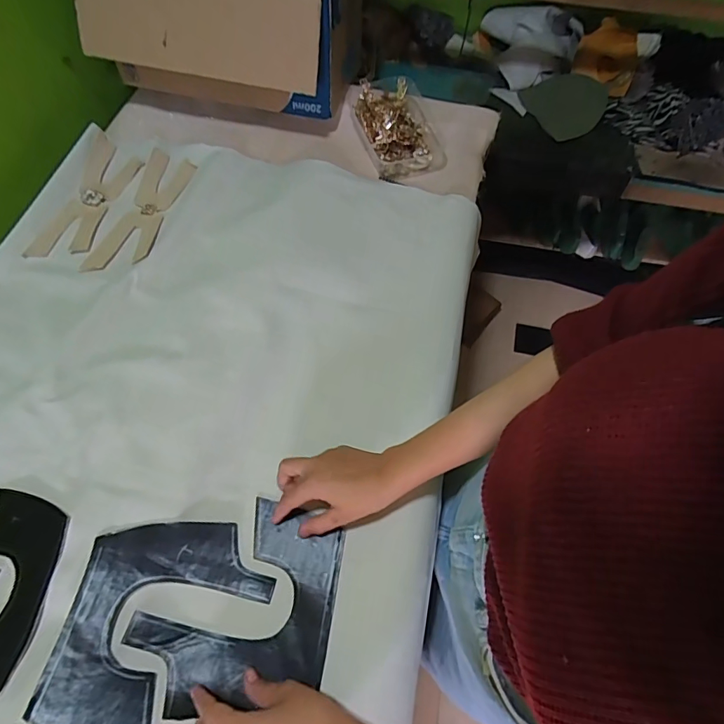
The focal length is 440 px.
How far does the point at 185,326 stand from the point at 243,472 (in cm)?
19.2

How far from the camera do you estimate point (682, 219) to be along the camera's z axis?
1.086 meters

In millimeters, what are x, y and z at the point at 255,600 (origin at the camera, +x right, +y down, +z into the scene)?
(-104, 234, 456)

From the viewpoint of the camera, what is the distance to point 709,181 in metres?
0.819

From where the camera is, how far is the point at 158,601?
446 millimetres

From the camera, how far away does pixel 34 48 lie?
2.047ft

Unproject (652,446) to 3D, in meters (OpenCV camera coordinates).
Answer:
(0.123, 0.035, 0.182)

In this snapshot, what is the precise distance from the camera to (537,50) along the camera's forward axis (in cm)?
90.2

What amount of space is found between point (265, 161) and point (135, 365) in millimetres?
387

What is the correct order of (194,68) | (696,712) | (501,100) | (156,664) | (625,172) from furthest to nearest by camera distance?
(501,100)
(625,172)
(194,68)
(156,664)
(696,712)

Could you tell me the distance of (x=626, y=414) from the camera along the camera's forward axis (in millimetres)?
194

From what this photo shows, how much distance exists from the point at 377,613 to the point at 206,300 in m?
0.406

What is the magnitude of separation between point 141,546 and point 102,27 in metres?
0.667

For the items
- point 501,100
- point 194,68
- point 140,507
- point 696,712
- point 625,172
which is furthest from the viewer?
point 501,100

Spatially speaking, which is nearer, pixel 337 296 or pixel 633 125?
pixel 337 296

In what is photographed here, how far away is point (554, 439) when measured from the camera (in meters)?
0.226

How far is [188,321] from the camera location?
552mm

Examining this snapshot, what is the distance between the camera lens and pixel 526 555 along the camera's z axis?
22.5 cm

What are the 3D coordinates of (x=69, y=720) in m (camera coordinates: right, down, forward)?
(-0.237, 0.291, 0.389)

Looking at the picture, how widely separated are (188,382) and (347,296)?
220 millimetres

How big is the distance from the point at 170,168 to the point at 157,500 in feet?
1.620

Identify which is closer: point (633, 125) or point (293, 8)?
point (293, 8)

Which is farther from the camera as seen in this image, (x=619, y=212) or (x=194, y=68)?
(x=619, y=212)
